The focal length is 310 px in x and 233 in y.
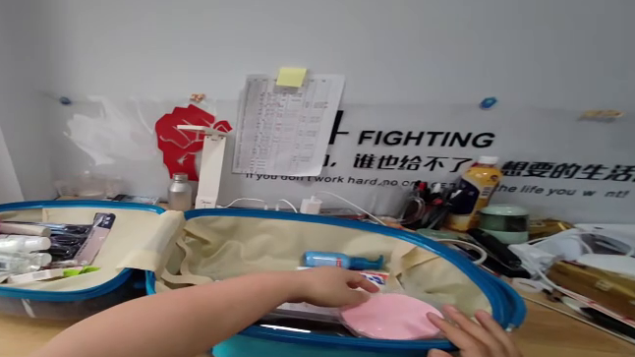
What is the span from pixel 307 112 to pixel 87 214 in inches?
22.56

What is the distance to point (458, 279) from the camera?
1.721ft

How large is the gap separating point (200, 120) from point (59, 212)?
431 millimetres

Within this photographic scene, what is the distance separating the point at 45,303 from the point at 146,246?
0.501 ft

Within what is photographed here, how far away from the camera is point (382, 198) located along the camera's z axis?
0.919 meters

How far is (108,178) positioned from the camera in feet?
2.455

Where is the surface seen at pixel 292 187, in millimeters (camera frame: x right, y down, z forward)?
(-66, 30, 880)

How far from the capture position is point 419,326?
38.7cm

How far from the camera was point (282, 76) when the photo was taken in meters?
0.719

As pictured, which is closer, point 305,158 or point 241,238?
point 241,238

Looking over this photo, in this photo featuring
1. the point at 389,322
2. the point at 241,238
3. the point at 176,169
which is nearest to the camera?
the point at 389,322

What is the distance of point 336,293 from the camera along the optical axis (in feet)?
1.117

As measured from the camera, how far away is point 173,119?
72.2 centimetres

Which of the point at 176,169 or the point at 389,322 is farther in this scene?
the point at 176,169

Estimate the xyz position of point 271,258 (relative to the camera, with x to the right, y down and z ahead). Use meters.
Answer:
(-0.078, 0.196, 0.576)

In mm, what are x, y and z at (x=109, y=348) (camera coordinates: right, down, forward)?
(-117, 136, 146)

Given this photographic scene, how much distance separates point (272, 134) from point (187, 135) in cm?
21.0

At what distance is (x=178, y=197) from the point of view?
0.745 meters

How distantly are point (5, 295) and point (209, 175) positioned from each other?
555 millimetres

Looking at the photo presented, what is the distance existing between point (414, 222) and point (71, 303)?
778 millimetres

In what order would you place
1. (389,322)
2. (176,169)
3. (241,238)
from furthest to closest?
(176,169) > (241,238) > (389,322)

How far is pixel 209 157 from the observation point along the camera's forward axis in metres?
0.746
